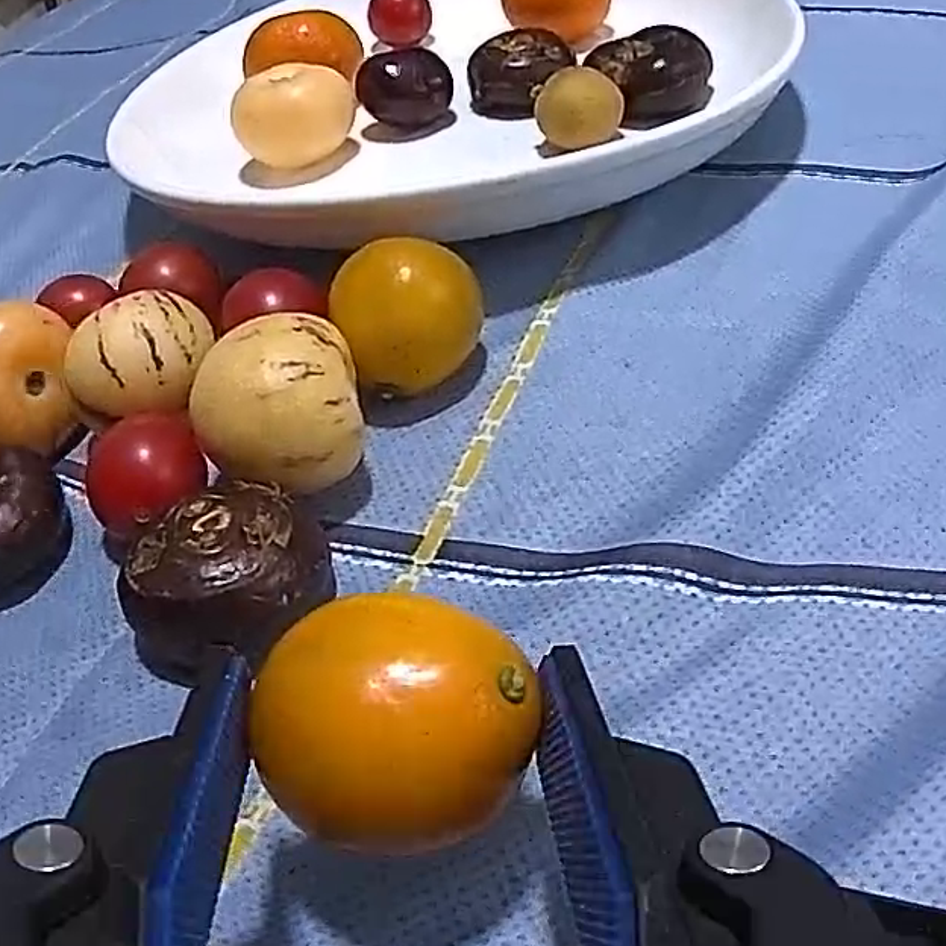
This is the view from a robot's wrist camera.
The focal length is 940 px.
- lens-to-blue-clothed counter at [920, 467] distance: 0.173 metres
- depth at the orange fruit at [390, 719]: 0.109 metres
- grip width for the orange fruit at [390, 719]: 0.037 metres
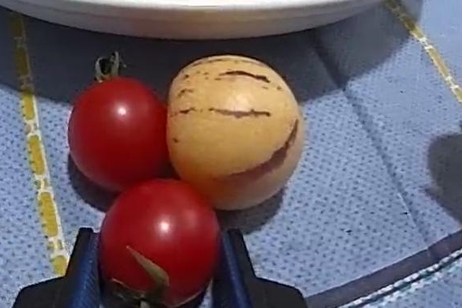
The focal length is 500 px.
- lens-to-striped pepino melon at [234, 131] distance: 0.114 metres
- depth at the green calyx at [155, 293]: 0.105 metres
- grip width for the striped pepino melon at [234, 131]: 0.035 metres
